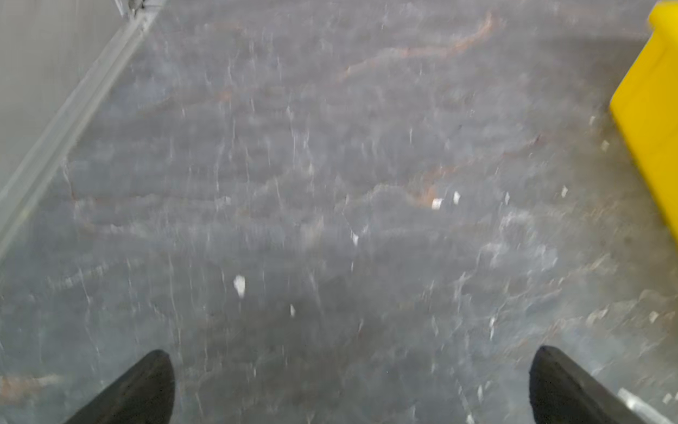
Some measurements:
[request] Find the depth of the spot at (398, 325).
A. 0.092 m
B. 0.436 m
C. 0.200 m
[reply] C
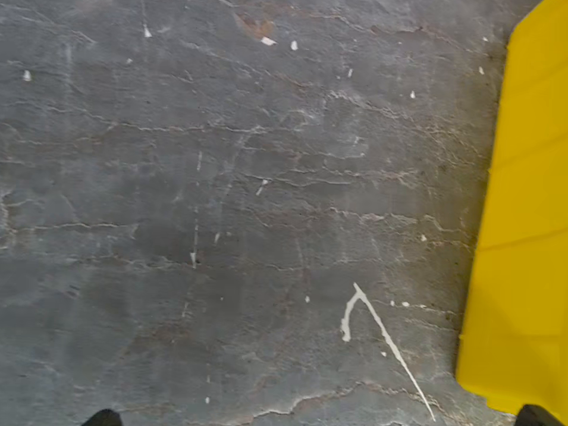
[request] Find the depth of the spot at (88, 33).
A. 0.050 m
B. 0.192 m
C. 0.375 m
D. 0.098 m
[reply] B
